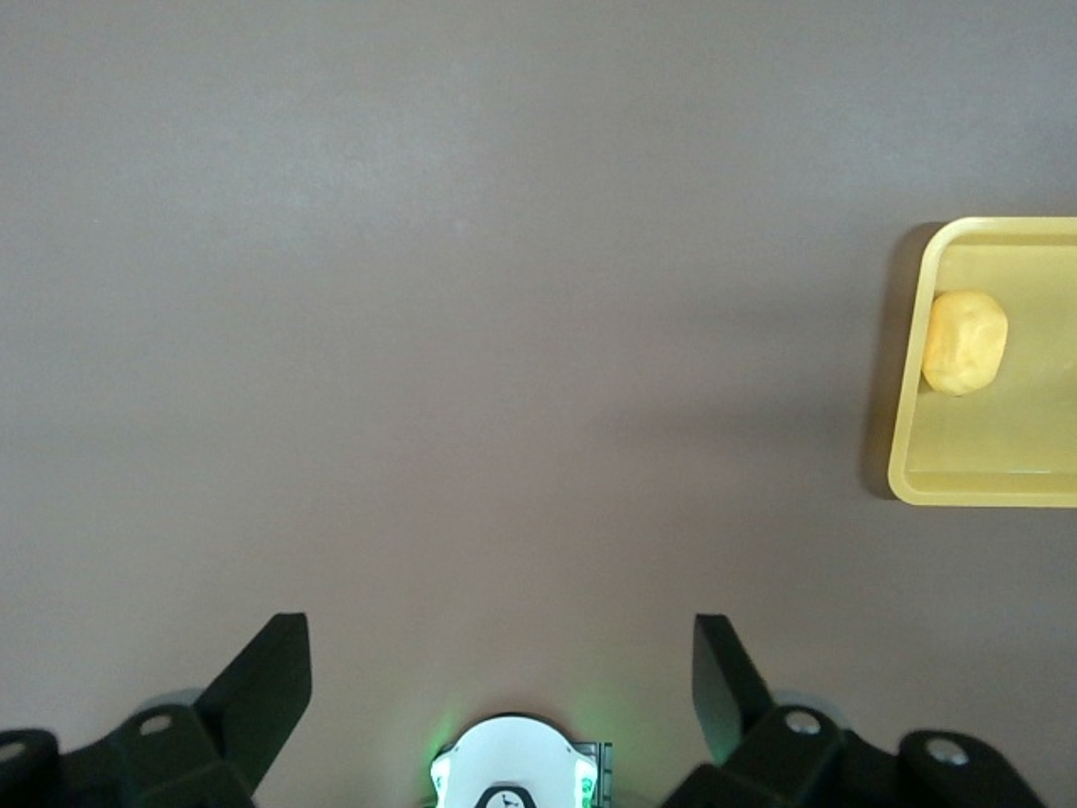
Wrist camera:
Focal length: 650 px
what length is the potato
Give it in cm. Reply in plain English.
From one end to the other, the potato is roughly 8.8 centimeters.
